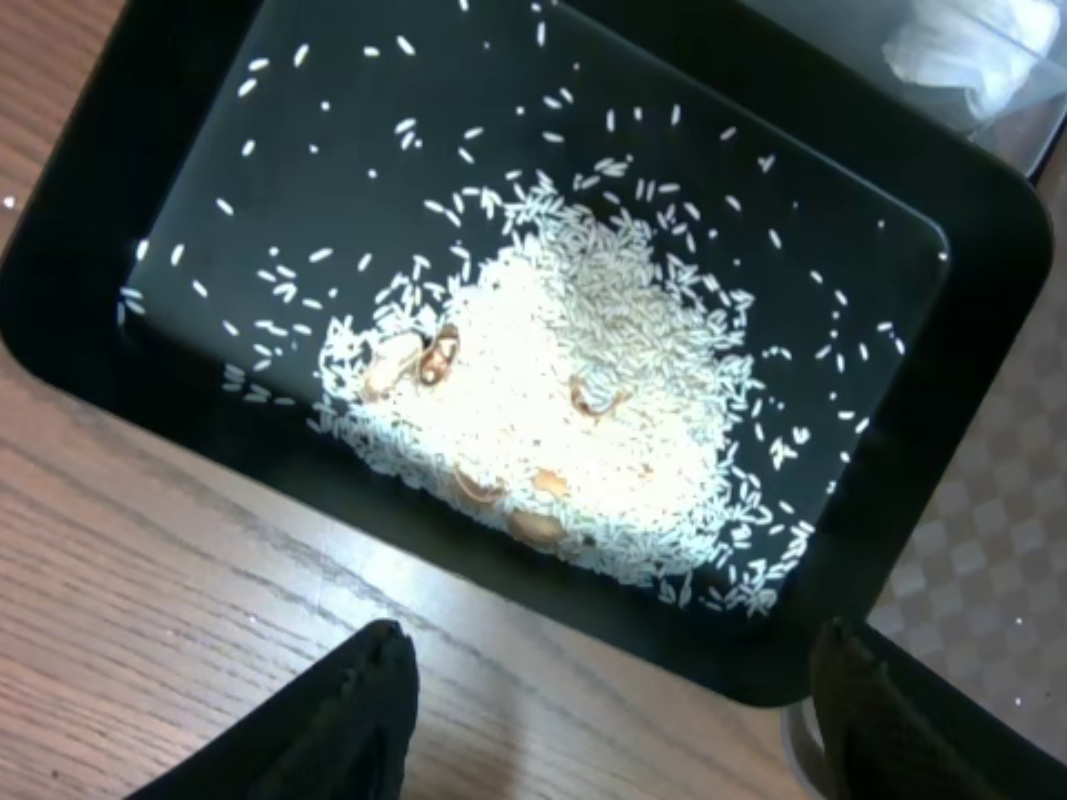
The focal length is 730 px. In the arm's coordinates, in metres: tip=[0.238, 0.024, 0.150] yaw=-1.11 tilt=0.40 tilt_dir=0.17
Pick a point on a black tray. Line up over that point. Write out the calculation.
Black tray: pixel (941, 274)
Spot straight below the gripper: (549, 468)
Offset right in the picture ≈ 0.140 m
Offset up in the picture ≈ 0.070 m
Picture right, in the arm's axes = (cos(yaw), sin(yaw)) = (cos(-1.11), sin(-1.11)) = (0.445, -0.896)
Picture up, in the arm's axes = (-sin(yaw), cos(yaw)) = (0.896, 0.445)
Move = offset right · picture right + offset up · picture up = 0.140 · (0.445, -0.896) + 0.070 · (0.896, 0.445) = (0.125, -0.094) m
Goal = tip + move = (0.238, 0.024) + (0.125, -0.094) = (0.363, -0.070) m
Distance to move = √(0.125² + (-0.094)²) = 0.156 m
Already lined up (within 0.02 m)? 0.156 ≥ 0.02, so no
